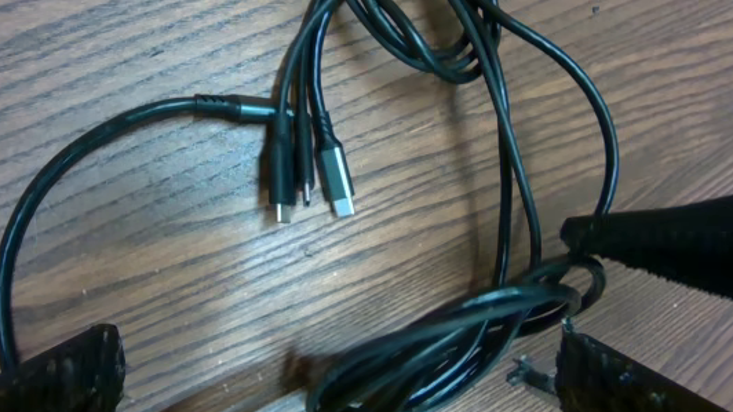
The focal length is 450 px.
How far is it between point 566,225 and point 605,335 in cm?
10.2

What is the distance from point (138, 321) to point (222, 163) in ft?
0.213

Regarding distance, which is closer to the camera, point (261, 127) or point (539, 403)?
point (261, 127)

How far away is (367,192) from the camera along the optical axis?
19.3 cm

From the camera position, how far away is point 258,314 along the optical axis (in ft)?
0.570

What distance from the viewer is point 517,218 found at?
22.1cm

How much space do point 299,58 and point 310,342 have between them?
115 mm

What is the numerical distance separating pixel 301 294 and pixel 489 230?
0.094 m

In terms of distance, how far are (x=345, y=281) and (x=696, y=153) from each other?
23.0 centimetres

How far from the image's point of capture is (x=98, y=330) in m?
0.086

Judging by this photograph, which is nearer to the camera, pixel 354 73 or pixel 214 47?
pixel 214 47

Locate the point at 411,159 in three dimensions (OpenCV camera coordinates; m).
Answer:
(0.020, -0.021, 0.201)

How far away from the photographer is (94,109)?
155mm

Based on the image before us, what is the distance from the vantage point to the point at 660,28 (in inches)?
10.45

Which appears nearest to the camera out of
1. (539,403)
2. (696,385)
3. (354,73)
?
(354,73)

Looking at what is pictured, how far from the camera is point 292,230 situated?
180mm

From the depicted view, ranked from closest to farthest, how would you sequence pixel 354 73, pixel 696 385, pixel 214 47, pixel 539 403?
pixel 214 47 < pixel 354 73 < pixel 539 403 < pixel 696 385

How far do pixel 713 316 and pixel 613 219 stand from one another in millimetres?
171

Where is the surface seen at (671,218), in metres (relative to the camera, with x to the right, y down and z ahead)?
(0.099, 0.004, 0.149)

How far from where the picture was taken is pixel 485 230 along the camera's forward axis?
21.4cm

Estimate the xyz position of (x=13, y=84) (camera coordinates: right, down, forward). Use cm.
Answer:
(-12.1, -4.2, 14.6)

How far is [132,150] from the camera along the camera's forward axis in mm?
159

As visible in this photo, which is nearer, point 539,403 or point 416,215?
point 416,215
